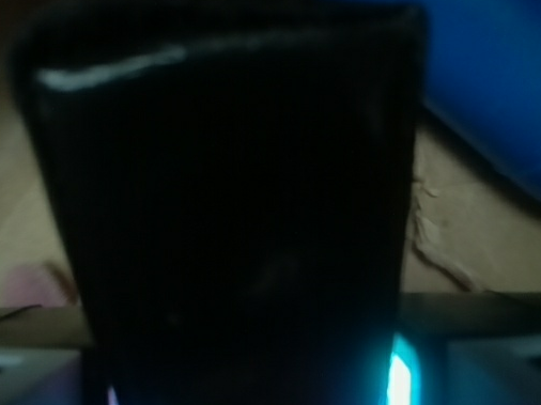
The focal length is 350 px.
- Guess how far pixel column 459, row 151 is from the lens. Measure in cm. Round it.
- 9 centimetres
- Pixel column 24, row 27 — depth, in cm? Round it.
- 7 centimetres
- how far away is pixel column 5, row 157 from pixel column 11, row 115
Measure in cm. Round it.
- 1 centimetre
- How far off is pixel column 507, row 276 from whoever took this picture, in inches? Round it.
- 3 inches
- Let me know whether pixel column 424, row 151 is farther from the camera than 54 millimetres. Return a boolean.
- true
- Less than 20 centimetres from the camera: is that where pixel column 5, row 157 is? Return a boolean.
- true
